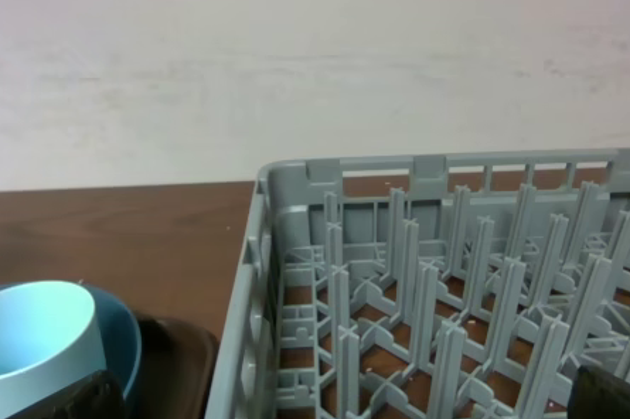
How far is the light blue cup at (17,346) from where the fingertips are?
Answer: 25.7 cm
I need the approach-axis distance from the fingertips to the blue plate at (121,334).
Answer: 17.4 cm
To get my fingers lined up with the blue plate at (121,334), which way and how far do I move sideways?
Answer: left: 14.2 cm
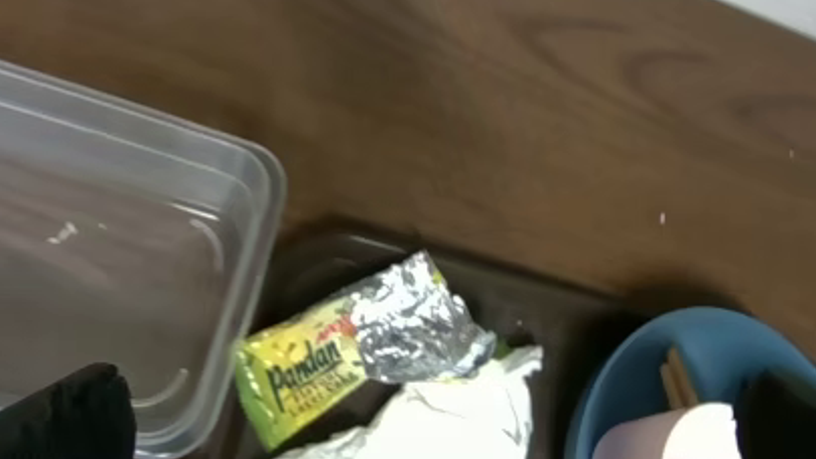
How far is the brown tray at (538,311) from where the fingertips are?
Answer: 32.6 cm
